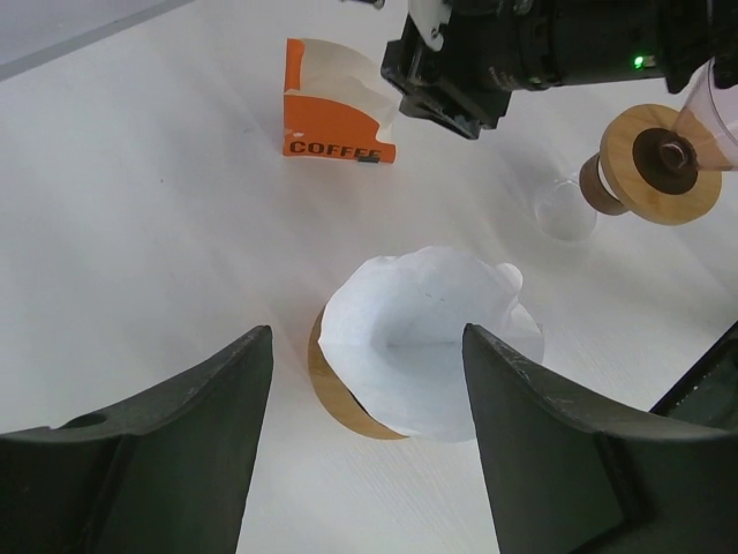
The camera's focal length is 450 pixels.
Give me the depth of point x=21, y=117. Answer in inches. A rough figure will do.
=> 18
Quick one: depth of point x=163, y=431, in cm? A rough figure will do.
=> 7
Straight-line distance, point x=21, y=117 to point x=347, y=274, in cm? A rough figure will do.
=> 37
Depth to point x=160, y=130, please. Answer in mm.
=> 483
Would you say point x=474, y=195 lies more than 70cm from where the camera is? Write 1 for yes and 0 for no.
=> 0
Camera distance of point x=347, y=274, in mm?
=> 484
